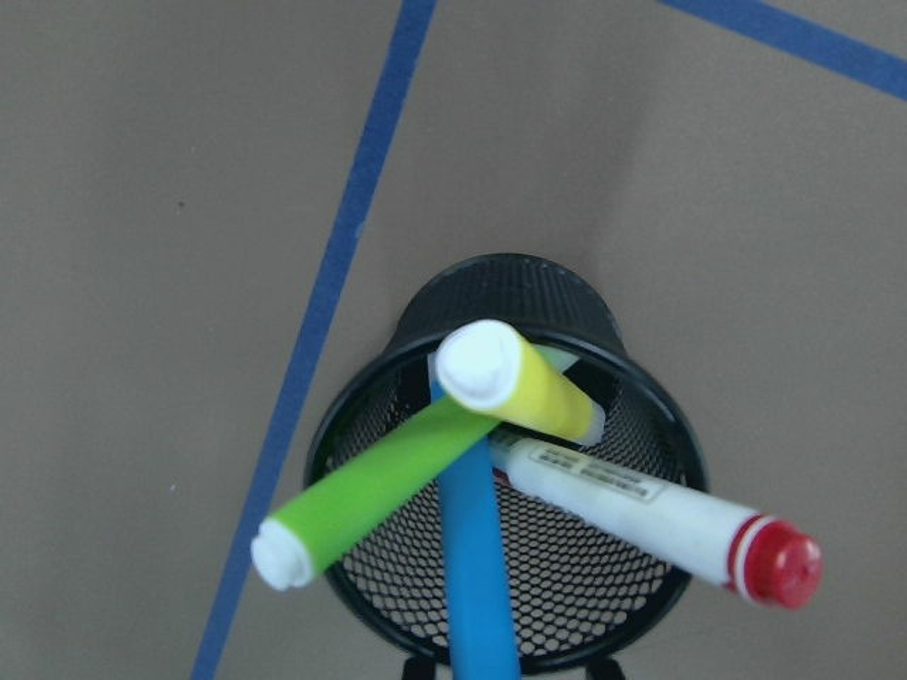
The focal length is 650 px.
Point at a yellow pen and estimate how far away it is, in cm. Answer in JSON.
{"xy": [532, 390], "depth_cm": 12.3}
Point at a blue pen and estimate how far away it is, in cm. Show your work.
Location: (481, 611)
Opposite edges: (444, 566), (503, 559)
Apparent size = sqrt((503 - 444)^2 + (566 - 559)^2) = 59 px
Real size: about 1.4 cm
Distance = focal length * real size / apparent size = 650 * 1.4 / 59 = 15.4 cm
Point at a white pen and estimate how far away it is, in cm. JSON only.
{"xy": [624, 496], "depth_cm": 13.5}
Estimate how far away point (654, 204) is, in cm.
21.3
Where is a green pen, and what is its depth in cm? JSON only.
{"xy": [376, 496], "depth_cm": 13.7}
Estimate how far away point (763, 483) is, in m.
0.24
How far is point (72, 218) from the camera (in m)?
0.23
